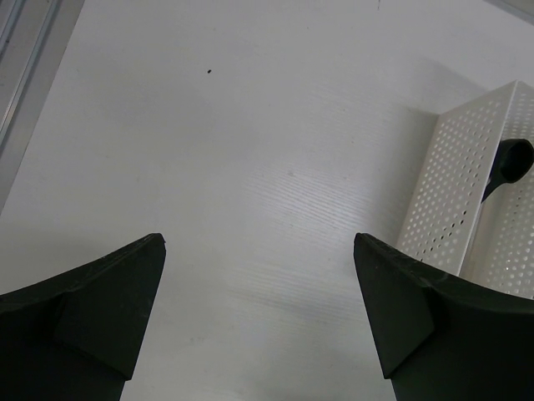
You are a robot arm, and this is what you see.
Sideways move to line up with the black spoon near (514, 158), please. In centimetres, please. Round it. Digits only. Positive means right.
+27
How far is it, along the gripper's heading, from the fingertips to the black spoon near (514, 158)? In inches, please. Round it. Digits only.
7
